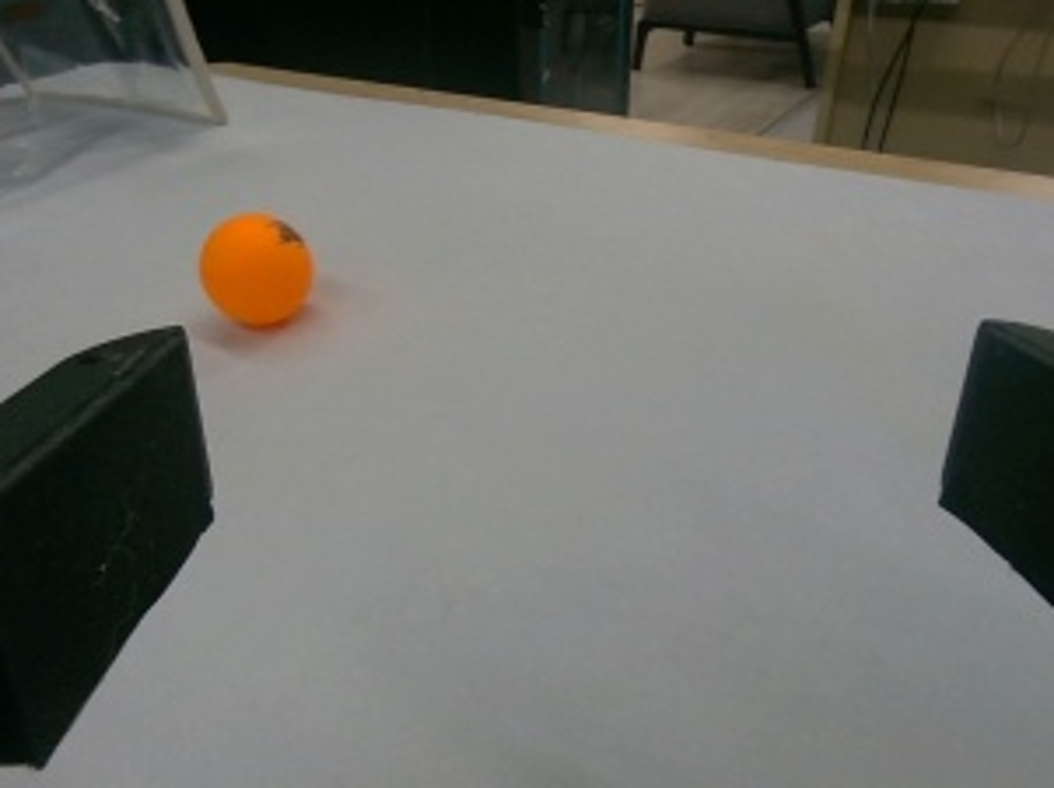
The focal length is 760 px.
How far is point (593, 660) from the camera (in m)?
0.164
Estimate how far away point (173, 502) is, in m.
0.082
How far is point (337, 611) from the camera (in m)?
0.177
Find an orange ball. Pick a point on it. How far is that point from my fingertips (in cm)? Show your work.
Where the fingertips would meet: at (580, 411), depth ≈ 11.2 cm
Orange ball: at (257, 253), depth ≈ 26.5 cm
Ahead = object depth - fingertip depth = 26.5 - 11.2 = 15.3 cm
Right of the fingertips ≈ -10.0 cm
Down from the fingertips ≈ -4.6 cm
Distance = √(ahead² + right² + down²) = √(15.3² + (-10.0)² + (-4.6)²) = 18.8 cm
